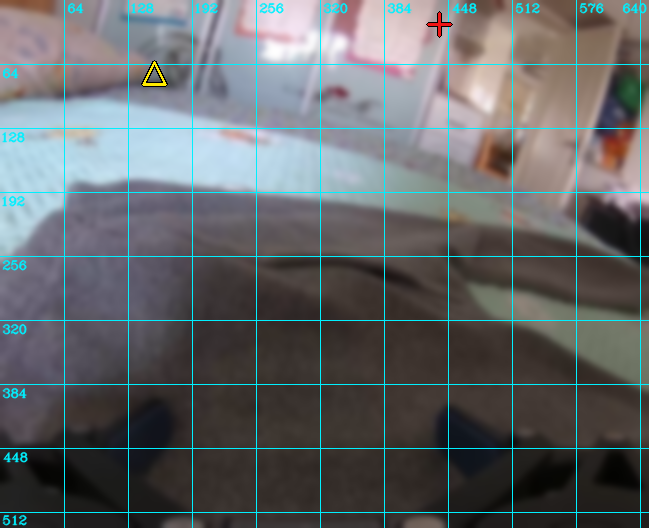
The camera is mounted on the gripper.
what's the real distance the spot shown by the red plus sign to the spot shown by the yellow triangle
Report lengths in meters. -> 1.73 meters
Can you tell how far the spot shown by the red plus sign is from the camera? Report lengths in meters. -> 2.16 meters
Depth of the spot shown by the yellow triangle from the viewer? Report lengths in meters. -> 2.14 meters
